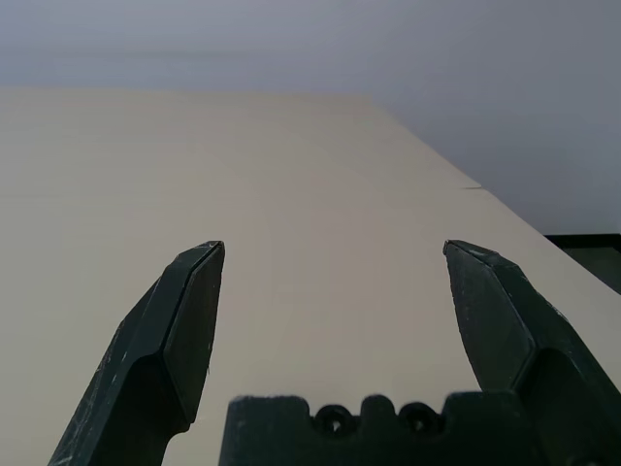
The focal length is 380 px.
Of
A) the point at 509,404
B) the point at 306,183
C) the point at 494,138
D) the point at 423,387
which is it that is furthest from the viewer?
the point at 494,138

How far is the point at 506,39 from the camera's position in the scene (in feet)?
2.92

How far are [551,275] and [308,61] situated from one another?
0.68 meters

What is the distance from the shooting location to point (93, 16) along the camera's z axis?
697 millimetres

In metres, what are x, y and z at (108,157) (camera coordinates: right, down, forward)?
(-0.259, -0.098, 0.497)

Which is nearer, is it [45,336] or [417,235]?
[45,336]

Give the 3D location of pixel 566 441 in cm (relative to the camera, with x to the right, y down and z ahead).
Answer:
(5.0, 4.0, 7.2)

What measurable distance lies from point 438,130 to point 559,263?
2.427ft

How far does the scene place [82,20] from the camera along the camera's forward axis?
27.43 inches

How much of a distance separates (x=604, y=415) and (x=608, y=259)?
2.00 metres

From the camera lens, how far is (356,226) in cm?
36.3

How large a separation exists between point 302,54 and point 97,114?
420mm

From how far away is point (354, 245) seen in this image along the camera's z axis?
0.33m

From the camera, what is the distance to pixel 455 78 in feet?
3.00

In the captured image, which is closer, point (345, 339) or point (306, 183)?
point (345, 339)

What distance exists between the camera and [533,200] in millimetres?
1211

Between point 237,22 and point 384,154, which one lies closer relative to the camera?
point 384,154

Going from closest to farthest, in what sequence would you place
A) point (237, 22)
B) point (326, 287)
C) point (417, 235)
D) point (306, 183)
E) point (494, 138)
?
point (326, 287) < point (417, 235) < point (306, 183) < point (237, 22) < point (494, 138)

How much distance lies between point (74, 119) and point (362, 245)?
0.55 m

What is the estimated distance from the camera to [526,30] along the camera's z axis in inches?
34.94

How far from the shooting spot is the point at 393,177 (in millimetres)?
479

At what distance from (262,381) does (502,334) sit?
5.92 inches

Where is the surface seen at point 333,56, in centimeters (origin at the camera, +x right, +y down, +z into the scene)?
(6.1, -37.9, 81.9)
